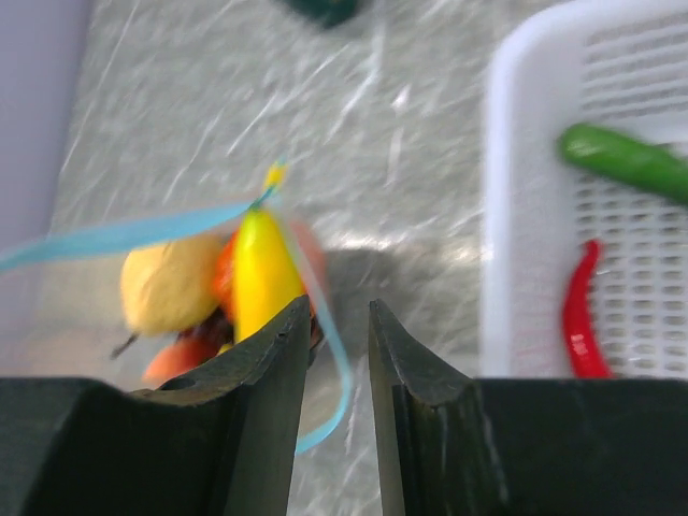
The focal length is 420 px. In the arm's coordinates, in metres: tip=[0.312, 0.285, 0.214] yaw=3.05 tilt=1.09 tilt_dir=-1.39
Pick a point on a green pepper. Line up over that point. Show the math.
Green pepper: at (629, 161)
Where the gripper would land: (468, 313)
Gap right in the image ≈ 0.111 m
Gap up in the image ≈ 0.093 m
Image right, in the arm's axes = (cos(yaw), sin(yaw)) = (cos(3.05), sin(3.05)) = (-0.996, 0.091)
Image up, in the arm's axes = (-sin(yaw), cos(yaw)) = (-0.091, -0.996)
Move = gap right × image right + gap up × image up = 0.111 × (-0.996, 0.091) + 0.093 × (-0.091, -0.996) = (-0.119, -0.083) m
Goal = tip + move = (0.312, 0.285) + (-0.119, -0.083) = (0.193, 0.202) m
Distance to move = √((-0.119)² + (-0.083)²) = 0.145 m
Lined up before the move (within 0.02 m)? 0.145 ≥ 0.02, so no
